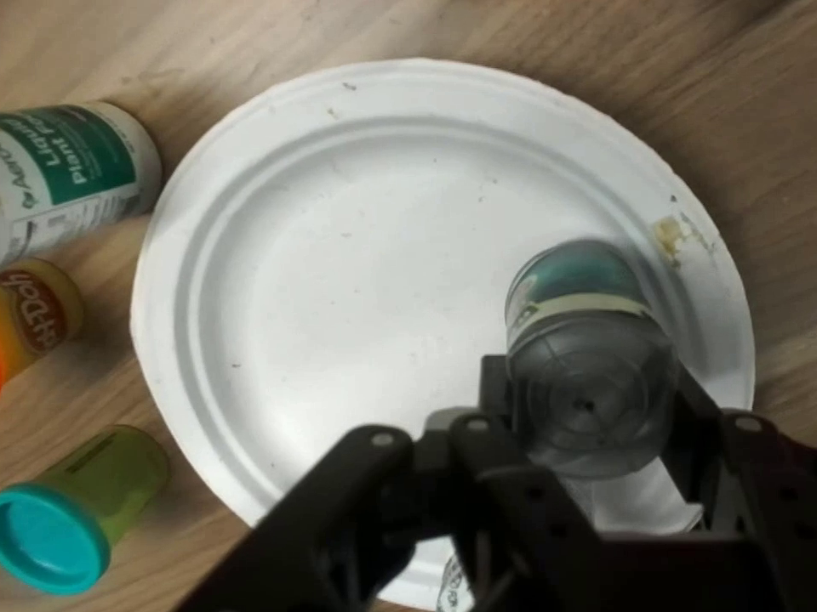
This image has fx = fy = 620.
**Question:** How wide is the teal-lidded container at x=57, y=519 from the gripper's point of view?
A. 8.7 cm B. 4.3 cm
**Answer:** B.

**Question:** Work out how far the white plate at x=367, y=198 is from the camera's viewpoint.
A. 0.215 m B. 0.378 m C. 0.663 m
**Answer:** A.

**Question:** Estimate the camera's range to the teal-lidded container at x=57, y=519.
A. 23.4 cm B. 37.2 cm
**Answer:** A.

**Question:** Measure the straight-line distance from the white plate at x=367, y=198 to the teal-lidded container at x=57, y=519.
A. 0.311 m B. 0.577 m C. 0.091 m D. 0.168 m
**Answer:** D.

